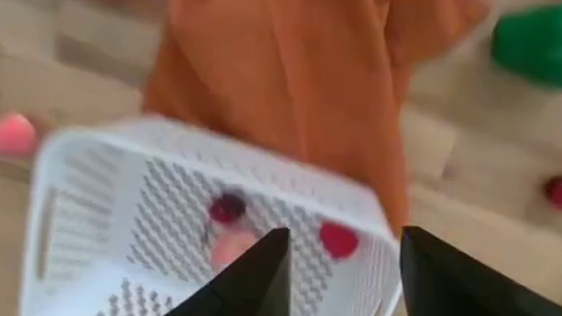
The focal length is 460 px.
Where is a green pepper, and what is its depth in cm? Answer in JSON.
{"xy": [548, 42], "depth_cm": 23.4}
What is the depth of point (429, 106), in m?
0.29
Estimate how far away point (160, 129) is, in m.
0.27
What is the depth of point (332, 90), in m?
0.28
